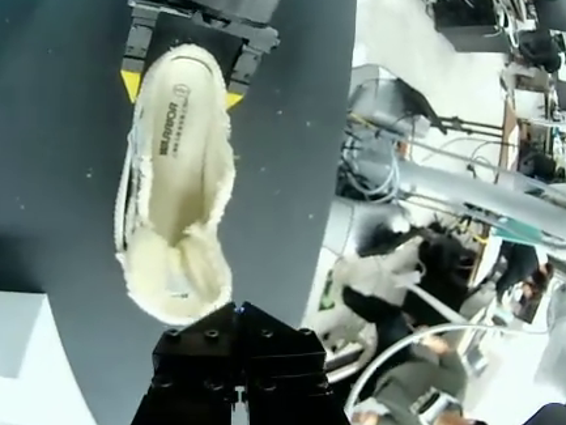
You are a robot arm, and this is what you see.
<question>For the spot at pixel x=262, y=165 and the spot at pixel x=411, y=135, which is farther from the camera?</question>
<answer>The spot at pixel x=411, y=135</answer>
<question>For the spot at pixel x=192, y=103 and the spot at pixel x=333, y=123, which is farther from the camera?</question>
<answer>The spot at pixel x=333, y=123</answer>
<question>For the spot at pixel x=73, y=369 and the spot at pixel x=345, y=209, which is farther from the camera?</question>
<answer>The spot at pixel x=345, y=209</answer>
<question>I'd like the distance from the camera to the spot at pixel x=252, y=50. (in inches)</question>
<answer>8.9 inches</answer>
